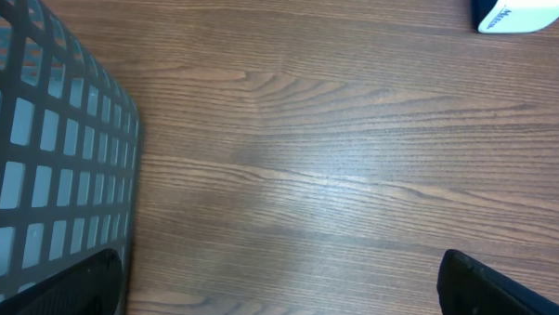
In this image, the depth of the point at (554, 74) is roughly 15.5 inches.
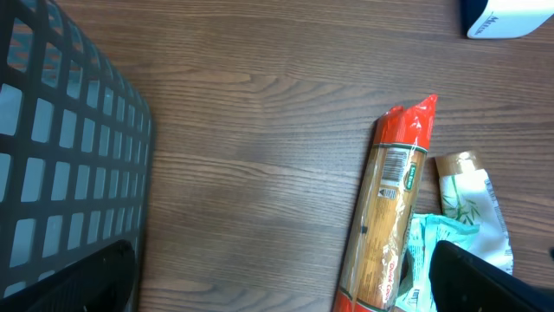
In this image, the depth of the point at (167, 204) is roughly 14.5 inches.
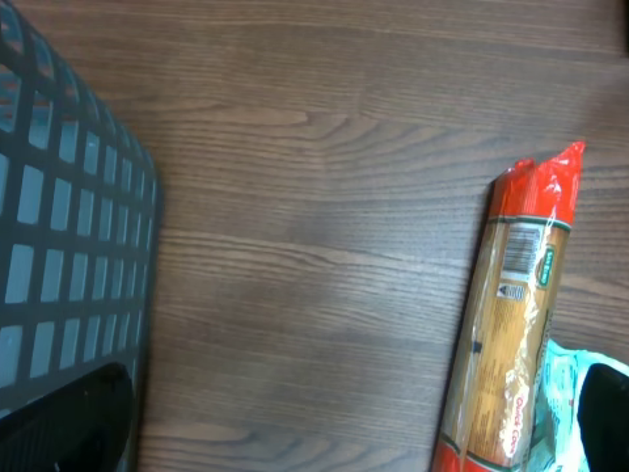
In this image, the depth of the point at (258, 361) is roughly 14.4 inches.
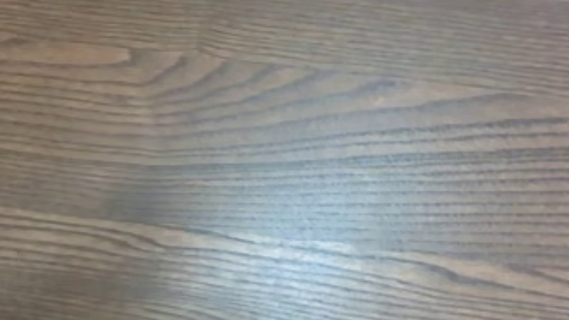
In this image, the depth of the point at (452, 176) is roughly 15.9 inches.
